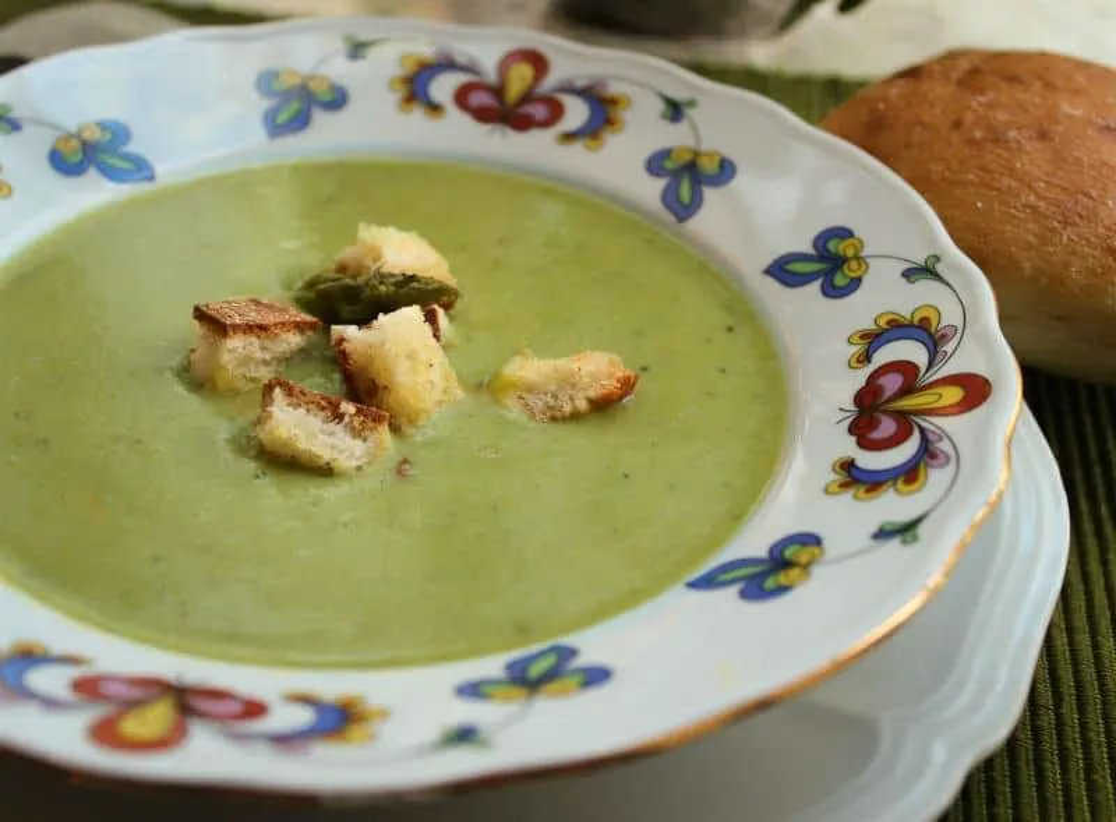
<question>Please determine how far apart the toasted crouton located at [562, 384] and the bread crust located at [253, 318] are. Answer in centimeters. A rough figure will do.</question>
<answer>About 6 centimeters.</answer>
<question>For this image, determine the depth of the bread crust located at [253, 318]. Answer in centimeters. A rough figure will do.</question>
<answer>About 36 centimeters.</answer>
<question>Tell me how far into the scene the toasted crouton located at [562, 384] sits, measured from the camera. Answer in centimeters. A rough figure will do.</question>
<answer>About 36 centimeters.</answer>
